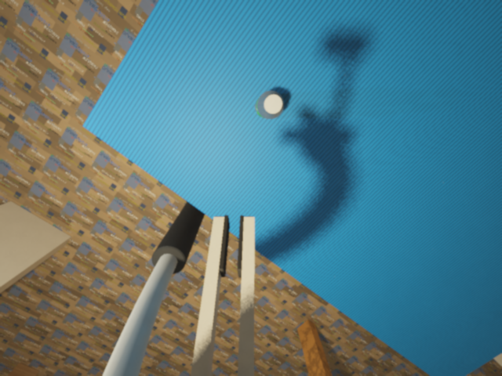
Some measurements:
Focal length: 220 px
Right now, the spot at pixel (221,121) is 0.425 m from the gripper tips.
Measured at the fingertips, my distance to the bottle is 0.303 m.
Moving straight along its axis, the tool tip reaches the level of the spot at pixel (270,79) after 0.427 m.
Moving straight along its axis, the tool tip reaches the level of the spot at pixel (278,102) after 0.289 m.
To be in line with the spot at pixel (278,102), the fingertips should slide 0.050 m to the right.
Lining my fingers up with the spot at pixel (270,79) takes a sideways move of 0.044 m to the right.
